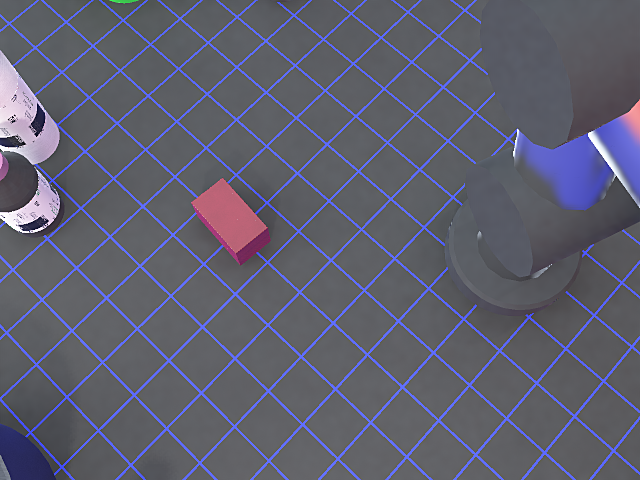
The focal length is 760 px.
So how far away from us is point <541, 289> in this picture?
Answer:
71.7 cm
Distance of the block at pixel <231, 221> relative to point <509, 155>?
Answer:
28.0 cm
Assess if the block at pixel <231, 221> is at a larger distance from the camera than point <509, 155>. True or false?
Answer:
true
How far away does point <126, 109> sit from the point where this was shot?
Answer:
81.8 cm
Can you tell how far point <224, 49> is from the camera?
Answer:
84.0 cm
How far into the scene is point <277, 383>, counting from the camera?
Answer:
72.6 cm
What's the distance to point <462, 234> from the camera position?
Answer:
73.5 cm
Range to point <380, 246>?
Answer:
76.8 cm
